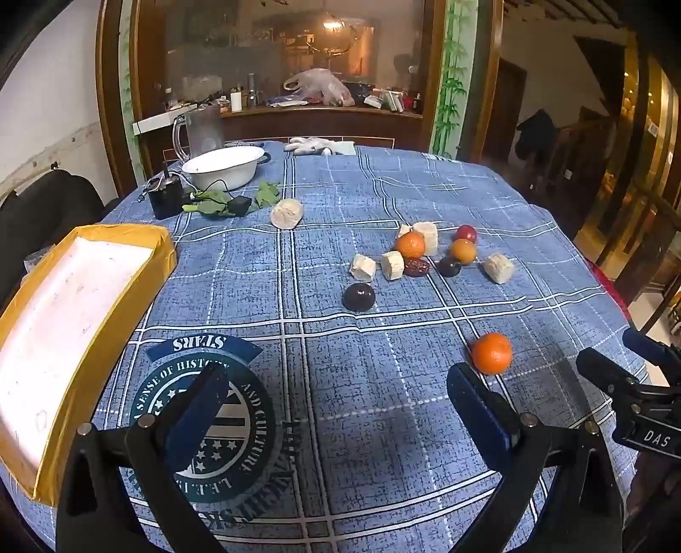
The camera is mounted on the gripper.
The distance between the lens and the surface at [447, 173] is 19.9 in.
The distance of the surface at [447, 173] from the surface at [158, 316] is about 22.7 in.
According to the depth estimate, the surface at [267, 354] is 6.7 in from the camera.
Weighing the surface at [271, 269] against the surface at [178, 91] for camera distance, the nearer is the surface at [271, 269].
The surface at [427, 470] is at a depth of 4.5 in.
